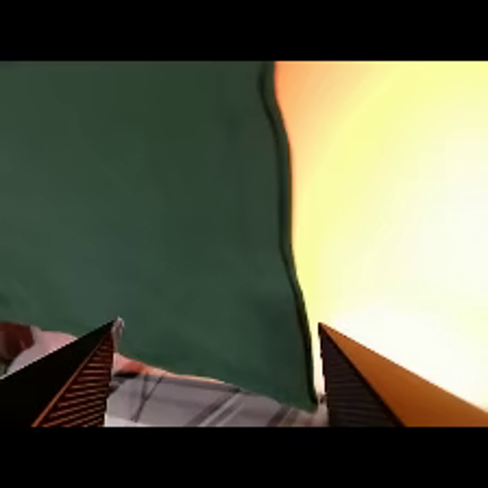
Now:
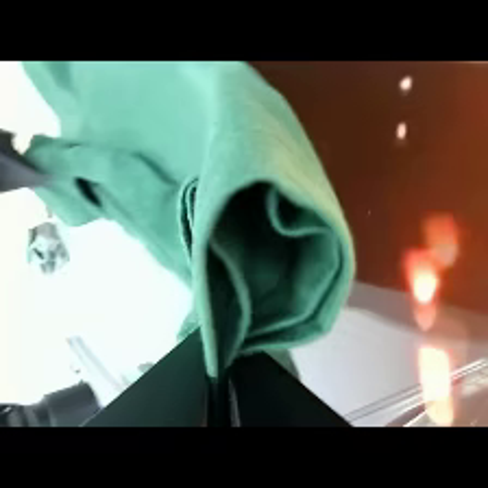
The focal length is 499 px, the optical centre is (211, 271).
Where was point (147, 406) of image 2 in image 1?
on the gripper
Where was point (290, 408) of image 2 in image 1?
on the gripper
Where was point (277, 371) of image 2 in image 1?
on the gripper
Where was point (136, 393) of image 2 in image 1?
on the gripper
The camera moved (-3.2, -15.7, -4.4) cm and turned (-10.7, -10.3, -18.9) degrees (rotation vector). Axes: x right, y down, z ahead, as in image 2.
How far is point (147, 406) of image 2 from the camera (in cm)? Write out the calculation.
In image 1: it moves with the camera, so can't triangulate
Estimated depth ~ 13.1 cm
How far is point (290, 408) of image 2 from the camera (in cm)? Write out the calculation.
In image 1: it moves with the camera, so can't triangulate
Estimated depth ~ 13.1 cm
